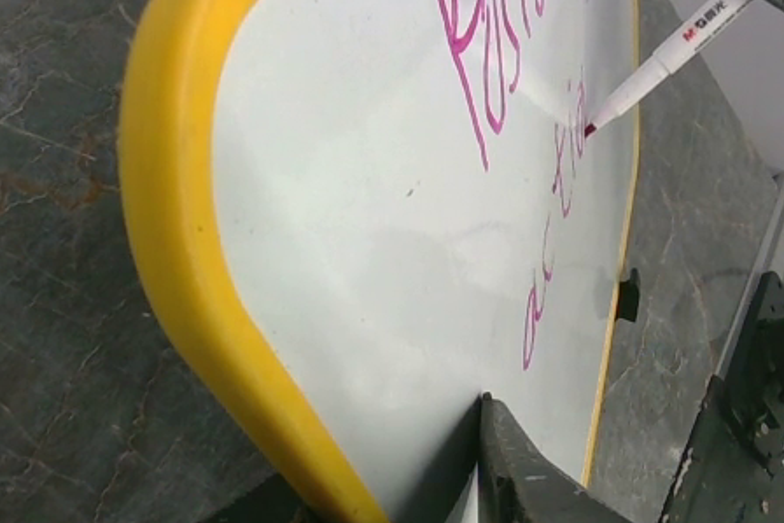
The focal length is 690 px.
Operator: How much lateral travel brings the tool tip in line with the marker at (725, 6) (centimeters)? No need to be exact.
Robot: right by 10
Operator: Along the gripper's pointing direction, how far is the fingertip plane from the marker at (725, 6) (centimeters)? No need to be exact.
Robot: 14
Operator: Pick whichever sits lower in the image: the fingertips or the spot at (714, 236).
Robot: the fingertips
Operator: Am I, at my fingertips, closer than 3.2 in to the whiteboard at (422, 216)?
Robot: yes
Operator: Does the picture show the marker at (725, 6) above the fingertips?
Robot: yes
